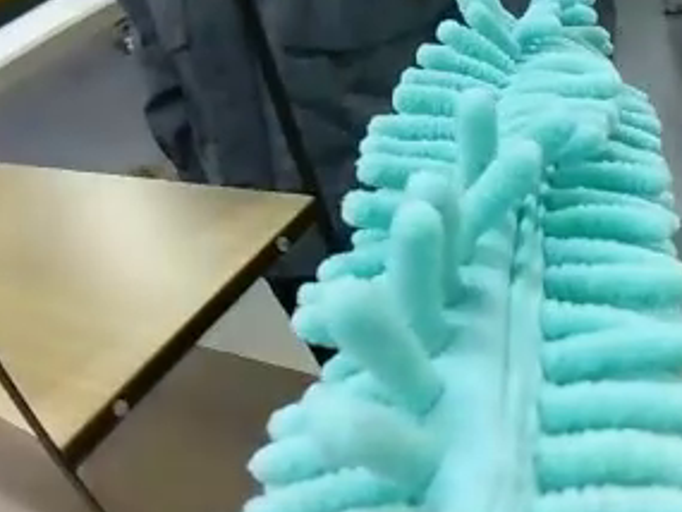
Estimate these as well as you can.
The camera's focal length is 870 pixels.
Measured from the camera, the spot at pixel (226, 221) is 49 cm away.
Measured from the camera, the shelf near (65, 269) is 50 cm away.
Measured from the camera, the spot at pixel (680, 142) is 225 cm away.
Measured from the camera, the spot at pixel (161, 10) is 70 cm away.
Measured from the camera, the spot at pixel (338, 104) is 66 cm away.
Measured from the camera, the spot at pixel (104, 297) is 46 cm away.
